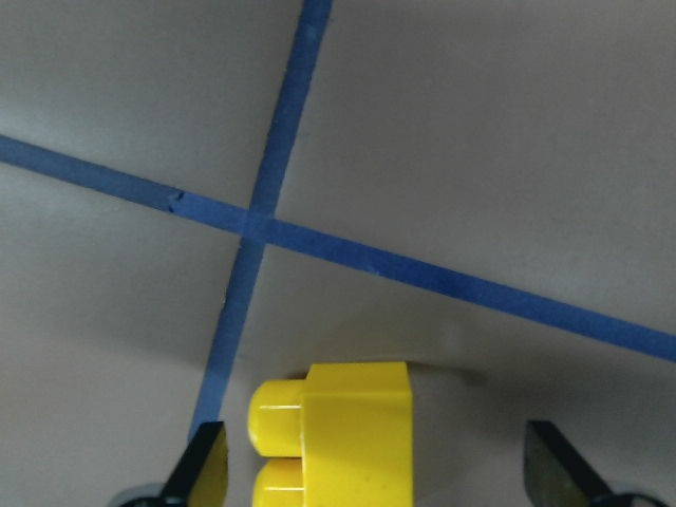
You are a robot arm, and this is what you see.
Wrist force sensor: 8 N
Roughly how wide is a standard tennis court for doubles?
About 11 metres (36 feet)
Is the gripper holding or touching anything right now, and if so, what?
Nothing, it looks empty
Depth to the block @ (338, 438), please.
about 0.168 m
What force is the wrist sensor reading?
The wrist force sensor reads 8 N.
From the spot at (313, 148), how far is the block @ (338, 438)?
about 0.103 m
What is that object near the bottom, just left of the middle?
It's a yellow toy building block with rounded studs on its left side.
Can you see whether the spot at (463, 53) or the spot at (11, 416) is farther from the camera?
the spot at (11, 416)
Could you tell me how far apart the spot at (649, 248) and the spot at (11, 416) really are?
about 0.264 m
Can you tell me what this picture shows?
A yellow toy block sits between the fingers of a gripper on a pale grey surface marked with two crossing strips of blue tape.
